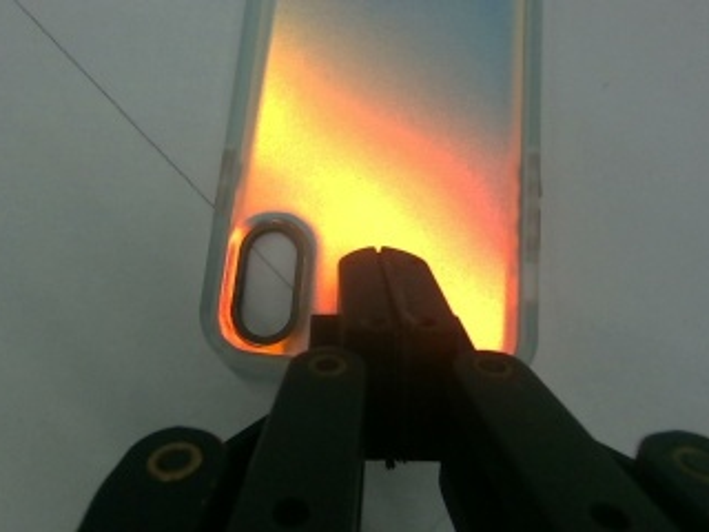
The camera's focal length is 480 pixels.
Q1. What depth does the camera see the phone case seen at (x=397, y=123) at?
A1. 12.3 centimetres

Q2. What depth does the camera see point (x=433, y=291) at?
A2. 8.6 centimetres

Q3. What depth does the camera see point (x=519, y=123) at?
A3. 12.2 centimetres

Q4. What depth does the camera see point (x=178, y=413) at?
A4. 11.3 centimetres

Q5. What depth does the camera see point (x=402, y=455) at?
A5. 7.7 centimetres

Q6. What depth does the camera see point (x=165, y=160) at?
A6. 12.5 centimetres

Q7. Depth estimate for point (x=43, y=267), please.
A7. 12.2 centimetres

